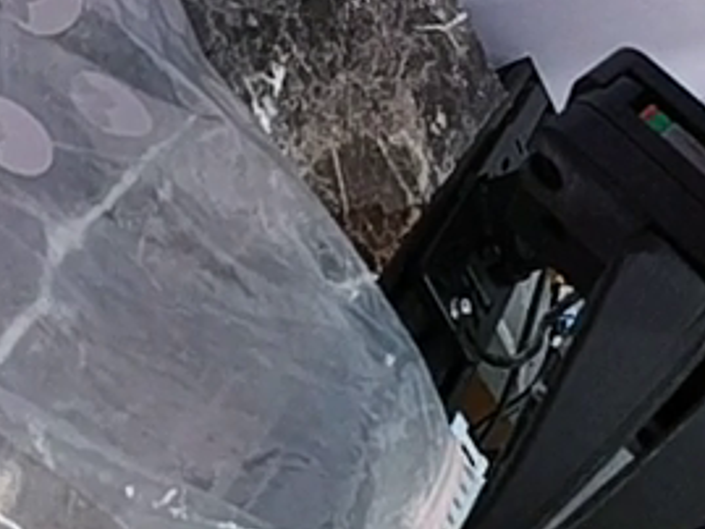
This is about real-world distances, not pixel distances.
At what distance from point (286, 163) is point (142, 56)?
9.0cm

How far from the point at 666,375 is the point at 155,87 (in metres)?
0.261

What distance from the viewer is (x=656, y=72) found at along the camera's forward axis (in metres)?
0.150

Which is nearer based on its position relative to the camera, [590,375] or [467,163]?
[590,375]

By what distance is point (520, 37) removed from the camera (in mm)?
700

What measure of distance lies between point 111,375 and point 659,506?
0.206 m

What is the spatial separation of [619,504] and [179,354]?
21.5 centimetres

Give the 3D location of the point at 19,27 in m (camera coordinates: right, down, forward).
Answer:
(-0.116, -0.082, 0.292)

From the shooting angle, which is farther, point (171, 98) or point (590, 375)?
point (171, 98)

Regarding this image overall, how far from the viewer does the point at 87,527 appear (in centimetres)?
26.6

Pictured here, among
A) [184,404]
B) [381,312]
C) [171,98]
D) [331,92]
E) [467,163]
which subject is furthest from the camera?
[467,163]

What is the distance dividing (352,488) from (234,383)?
0.076m

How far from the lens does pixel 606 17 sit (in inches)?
26.13

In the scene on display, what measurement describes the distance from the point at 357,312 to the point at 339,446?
65 mm

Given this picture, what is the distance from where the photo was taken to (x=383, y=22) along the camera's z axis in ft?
1.710

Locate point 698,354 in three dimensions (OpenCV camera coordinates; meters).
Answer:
(0.051, 0.014, 0.127)

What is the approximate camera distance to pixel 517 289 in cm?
55.0

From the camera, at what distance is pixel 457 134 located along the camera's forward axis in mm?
560

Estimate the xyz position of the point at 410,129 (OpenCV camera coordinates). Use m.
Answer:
(0.033, -0.077, 0.512)

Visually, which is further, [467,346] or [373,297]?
[467,346]

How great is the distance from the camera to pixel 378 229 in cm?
45.9

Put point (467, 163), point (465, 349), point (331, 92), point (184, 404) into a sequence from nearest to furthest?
point (184, 404) → point (331, 92) → point (465, 349) → point (467, 163)

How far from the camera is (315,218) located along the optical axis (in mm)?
403
